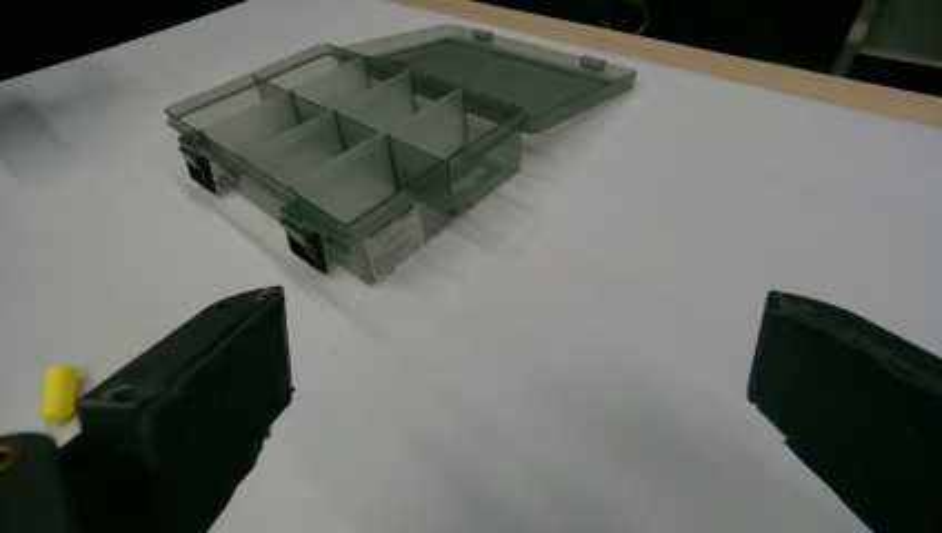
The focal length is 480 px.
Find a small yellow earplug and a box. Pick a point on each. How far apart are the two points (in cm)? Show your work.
Small yellow earplug: pixel (61, 378), depth ≈ 20.8 cm
Box: pixel (365, 149), depth ≈ 26.4 cm
Difference in the image plane ≈ 16.5 cm
Depth difference = 26.4 - 20.8 = 5.6 cm
Total distance = √(difference in the image plane² + depth difference²) = √(16.5² + 5.6²) = 17.4 cm
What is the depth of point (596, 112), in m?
0.347
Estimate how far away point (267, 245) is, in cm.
27.5
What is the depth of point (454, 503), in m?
0.168
